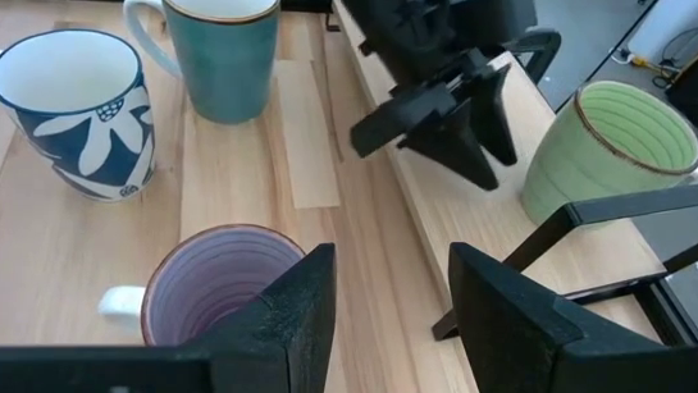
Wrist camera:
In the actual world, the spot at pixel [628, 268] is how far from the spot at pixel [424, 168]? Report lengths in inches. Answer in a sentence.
The 3D distance between the spot at pixel [628, 268] and the spot at pixel [424, 168] comes to 7.3 inches.
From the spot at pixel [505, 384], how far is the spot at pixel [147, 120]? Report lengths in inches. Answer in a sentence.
Measured in 3D, the distance from the spot at pixel [505, 384] to the spot at pixel [147, 120] is 12.0 inches.
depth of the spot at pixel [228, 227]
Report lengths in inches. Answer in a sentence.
The camera depth at the spot at pixel [228, 227] is 8.9 inches.
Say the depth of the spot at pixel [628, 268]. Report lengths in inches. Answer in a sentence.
The spot at pixel [628, 268] sits 13.1 inches from the camera.
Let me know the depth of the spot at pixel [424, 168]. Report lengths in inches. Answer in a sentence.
Measured from the camera, the spot at pixel [424, 168] is 14.0 inches away.
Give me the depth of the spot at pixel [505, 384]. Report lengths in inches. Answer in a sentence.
The range from the camera to the spot at pixel [505, 384] is 3.0 inches.
